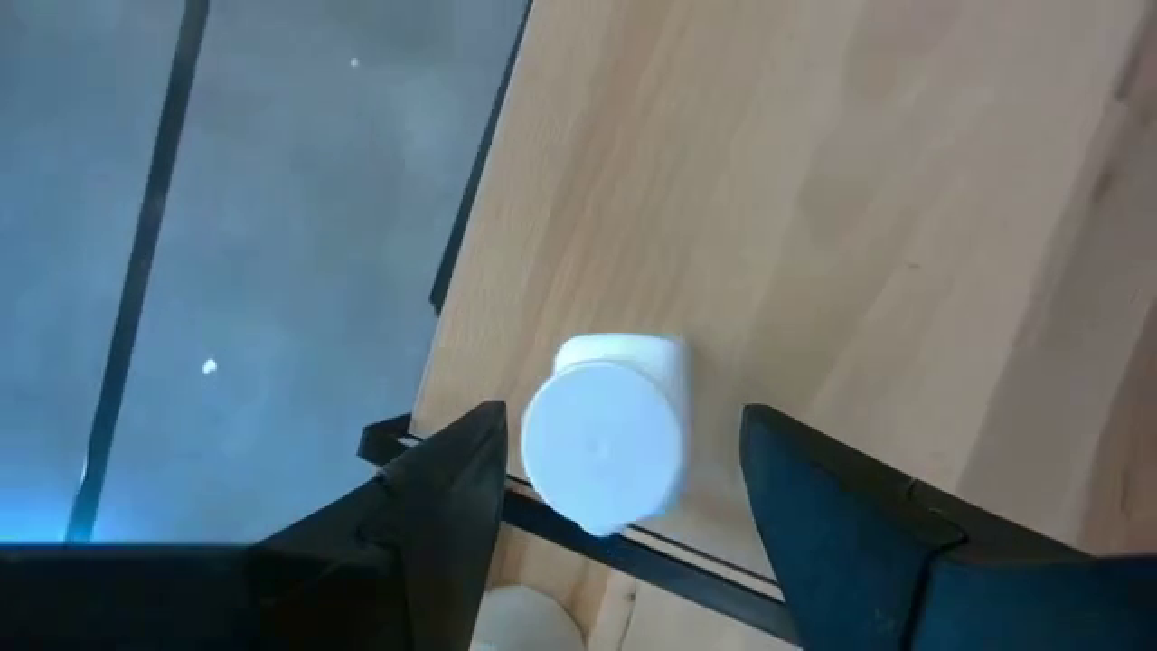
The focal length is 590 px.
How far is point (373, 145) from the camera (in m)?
1.12
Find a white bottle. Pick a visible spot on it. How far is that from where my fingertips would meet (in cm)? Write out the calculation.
Where the fingertips would meet: at (636, 432), depth ≈ 11.0 cm
White bottle: at (606, 431), depth ≈ 13.3 cm
Forward = object depth - fingertip depth = 13.3 - 11.0 = 2.3 cm
Right of the fingertips ≈ -0.5 cm
Down from the fingertips ≈ 0.4 cm
Total distance = √(forward² + right² + down²) = √(2.3² + (-0.5)² + 0.4²) = 2.4 cm
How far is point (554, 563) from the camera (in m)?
0.34
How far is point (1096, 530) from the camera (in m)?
0.31
